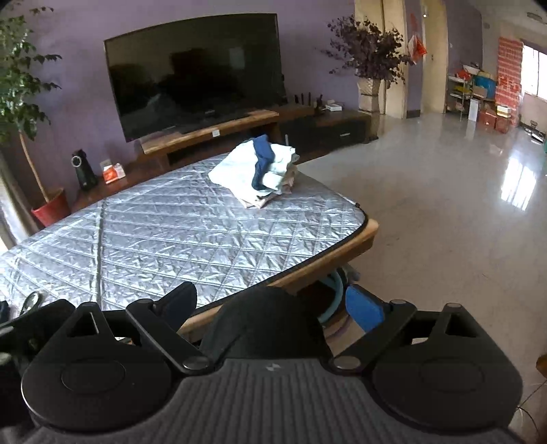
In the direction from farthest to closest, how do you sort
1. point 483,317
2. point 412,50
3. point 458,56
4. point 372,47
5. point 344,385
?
point 458,56 > point 412,50 > point 372,47 > point 483,317 > point 344,385

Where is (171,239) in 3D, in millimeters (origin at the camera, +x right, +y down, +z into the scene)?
(-242, 29, 576)

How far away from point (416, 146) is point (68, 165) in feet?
9.288

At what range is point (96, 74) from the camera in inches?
42.53

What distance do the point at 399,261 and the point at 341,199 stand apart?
567 mm

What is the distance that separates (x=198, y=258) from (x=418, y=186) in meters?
1.495

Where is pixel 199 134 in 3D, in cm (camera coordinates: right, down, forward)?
(-41.2, -52.1, 131.6)

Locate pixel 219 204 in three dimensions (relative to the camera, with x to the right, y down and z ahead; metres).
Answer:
(-0.144, -0.064, 0.682)

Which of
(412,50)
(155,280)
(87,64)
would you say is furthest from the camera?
(412,50)

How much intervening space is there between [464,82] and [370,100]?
9.046 feet

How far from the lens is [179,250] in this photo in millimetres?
541

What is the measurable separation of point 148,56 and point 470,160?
268.4 cm

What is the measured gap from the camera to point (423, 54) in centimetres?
229.9

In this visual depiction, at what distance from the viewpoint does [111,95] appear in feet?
4.002

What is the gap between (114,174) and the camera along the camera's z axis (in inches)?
49.75

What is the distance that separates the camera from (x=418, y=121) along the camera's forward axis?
8.894ft

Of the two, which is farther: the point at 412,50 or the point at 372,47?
the point at 412,50

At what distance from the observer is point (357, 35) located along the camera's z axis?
1.528m

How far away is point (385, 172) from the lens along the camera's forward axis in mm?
1635

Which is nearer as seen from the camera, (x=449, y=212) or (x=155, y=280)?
(x=155, y=280)

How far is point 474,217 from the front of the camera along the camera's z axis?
1.180 meters

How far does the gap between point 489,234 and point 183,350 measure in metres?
1.608
